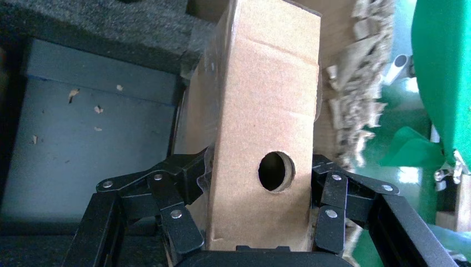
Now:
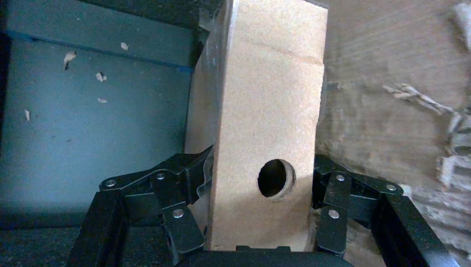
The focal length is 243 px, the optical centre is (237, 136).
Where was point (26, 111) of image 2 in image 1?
[34, 136]
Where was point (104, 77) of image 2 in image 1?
[101, 110]
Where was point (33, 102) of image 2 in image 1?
[40, 129]
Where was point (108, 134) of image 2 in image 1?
[101, 157]
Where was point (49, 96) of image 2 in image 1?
[54, 124]
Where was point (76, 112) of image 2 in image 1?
[76, 138]
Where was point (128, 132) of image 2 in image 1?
[118, 155]
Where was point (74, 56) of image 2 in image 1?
[77, 92]
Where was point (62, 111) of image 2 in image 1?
[64, 137]
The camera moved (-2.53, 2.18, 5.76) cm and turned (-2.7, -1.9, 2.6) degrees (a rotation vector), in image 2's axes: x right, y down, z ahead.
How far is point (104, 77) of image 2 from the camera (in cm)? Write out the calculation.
In image 1: (101, 110)
Lens distortion: small
Corrected for the turn = (101, 110) rotated by (2.7, 1.9, -2.6) degrees = (109, 105)
Disparity in y = 105 - 77 = 28 px
Pixels from centre = 105 - 136 = -31 px
Depth = (focal length * move down - pixels from centre * move ahead) / disparity = (243 * 2.18 - (-31) * 5.76) / 28 = (529.74 - (-178.56)) / 28 = 708.3 / 28 = 25.3 cm
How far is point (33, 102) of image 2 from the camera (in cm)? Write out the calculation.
In image 1: (40, 129)
Lens distortion: small
Corrected for the turn = (40, 129) rotated by (2.7, 1.9, -2.6) degrees = (52, 126)
Disparity in y = 126 - 102 = 24 px
Pixels from centre = 126 - 136 = -10 px
Depth = (focal length * move down - pixels from centre * move ahead) / disparity = (243 * 2.18 - (-10) * 5.76) / 24 = (529.74 - (-57.6)) / 24 = 587.34 / 24 = 24.5 cm
